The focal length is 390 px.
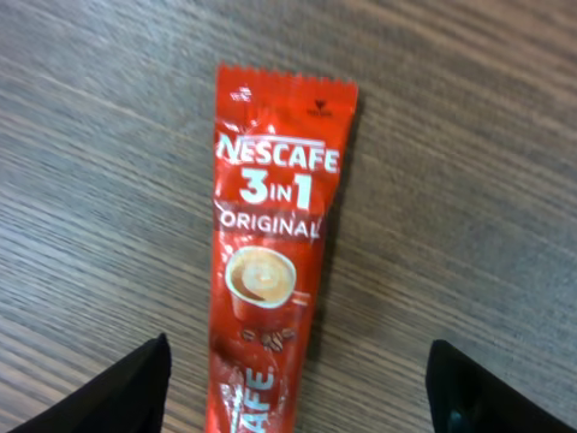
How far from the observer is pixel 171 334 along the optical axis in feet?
0.40

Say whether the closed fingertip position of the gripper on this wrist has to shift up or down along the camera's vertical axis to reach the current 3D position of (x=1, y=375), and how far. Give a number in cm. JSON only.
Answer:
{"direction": "down", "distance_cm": 1.8}

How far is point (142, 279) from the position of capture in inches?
4.65

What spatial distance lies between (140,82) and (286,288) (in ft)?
0.22

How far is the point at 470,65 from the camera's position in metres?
0.10

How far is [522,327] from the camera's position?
0.11 m

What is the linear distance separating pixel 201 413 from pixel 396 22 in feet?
0.42

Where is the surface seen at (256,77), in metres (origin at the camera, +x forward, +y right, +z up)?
(0.096, -0.008, 0.034)

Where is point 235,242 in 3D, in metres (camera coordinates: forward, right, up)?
(0.100, -0.014, -0.007)

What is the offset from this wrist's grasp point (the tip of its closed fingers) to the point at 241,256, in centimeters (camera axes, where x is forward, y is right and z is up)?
(0.5, -1.4, 2.4)

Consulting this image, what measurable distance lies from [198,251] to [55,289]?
0.05 m

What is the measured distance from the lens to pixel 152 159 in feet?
0.36

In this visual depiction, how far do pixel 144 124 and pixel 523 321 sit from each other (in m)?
0.12

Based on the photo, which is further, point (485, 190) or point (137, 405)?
point (485, 190)

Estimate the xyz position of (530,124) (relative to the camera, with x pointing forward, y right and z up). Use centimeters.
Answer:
(9.9, 6.3, 2.4)

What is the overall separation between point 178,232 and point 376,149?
0.06 meters

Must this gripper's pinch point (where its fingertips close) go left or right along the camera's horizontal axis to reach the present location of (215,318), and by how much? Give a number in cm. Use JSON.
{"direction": "left", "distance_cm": 2.2}

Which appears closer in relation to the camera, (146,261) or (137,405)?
(137,405)

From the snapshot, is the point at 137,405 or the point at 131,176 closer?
the point at 137,405

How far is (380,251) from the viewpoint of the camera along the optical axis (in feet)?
0.36

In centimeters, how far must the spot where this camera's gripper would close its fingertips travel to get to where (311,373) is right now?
2.9

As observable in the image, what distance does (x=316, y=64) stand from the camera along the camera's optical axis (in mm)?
101

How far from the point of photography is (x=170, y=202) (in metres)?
0.11

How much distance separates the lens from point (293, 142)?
9.5cm

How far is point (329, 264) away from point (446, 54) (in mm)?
63
